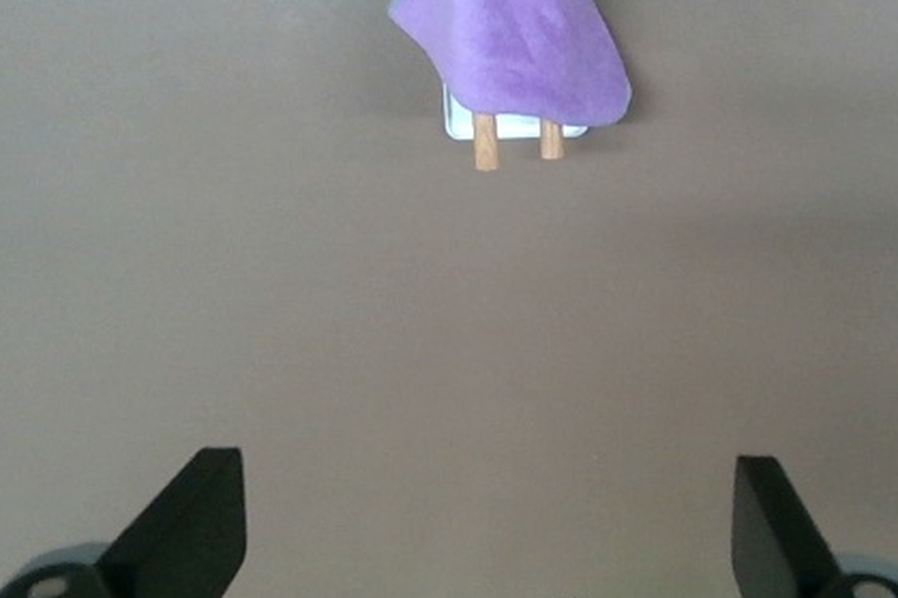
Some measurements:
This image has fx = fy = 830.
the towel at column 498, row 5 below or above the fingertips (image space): Above.
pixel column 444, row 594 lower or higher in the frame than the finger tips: Lower.
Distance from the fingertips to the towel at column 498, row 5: 352 millimetres.
